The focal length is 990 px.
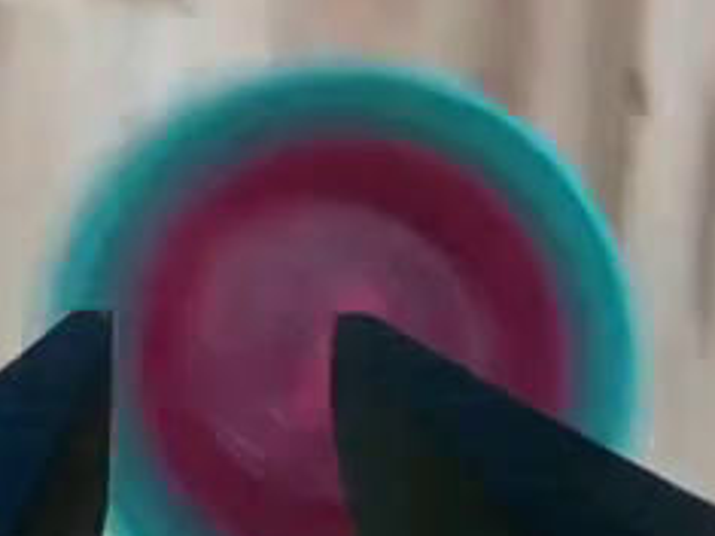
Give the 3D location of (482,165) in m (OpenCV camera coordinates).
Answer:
(0.036, -0.031, 0.312)

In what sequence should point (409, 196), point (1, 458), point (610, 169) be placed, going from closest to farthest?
1. point (1, 458)
2. point (409, 196)
3. point (610, 169)

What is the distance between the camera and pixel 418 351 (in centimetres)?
9.7

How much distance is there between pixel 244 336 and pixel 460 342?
72 millimetres

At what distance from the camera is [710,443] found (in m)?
0.413

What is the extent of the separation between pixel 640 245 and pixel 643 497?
14.14 inches

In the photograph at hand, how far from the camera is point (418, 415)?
3.27 inches

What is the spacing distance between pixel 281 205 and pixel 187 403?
0.231 feet

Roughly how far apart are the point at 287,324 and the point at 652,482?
0.265m

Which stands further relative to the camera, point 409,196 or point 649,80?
point 649,80

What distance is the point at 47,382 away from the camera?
0.266 feet

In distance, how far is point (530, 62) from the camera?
423 millimetres

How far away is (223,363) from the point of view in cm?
32.4

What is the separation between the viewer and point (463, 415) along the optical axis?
3.27 inches

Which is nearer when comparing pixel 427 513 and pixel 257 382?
pixel 427 513

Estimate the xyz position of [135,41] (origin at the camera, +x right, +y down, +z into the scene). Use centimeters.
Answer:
(-9.3, -9.5, 40.0)

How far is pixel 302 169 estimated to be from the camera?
1.044ft

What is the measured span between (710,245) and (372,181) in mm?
163

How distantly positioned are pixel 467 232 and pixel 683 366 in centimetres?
12.9

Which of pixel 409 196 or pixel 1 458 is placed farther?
pixel 409 196

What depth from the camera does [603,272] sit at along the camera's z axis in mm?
309

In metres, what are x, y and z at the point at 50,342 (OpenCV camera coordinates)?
(-0.029, 0.007, 0.092)

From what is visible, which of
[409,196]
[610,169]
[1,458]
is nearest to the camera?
[1,458]
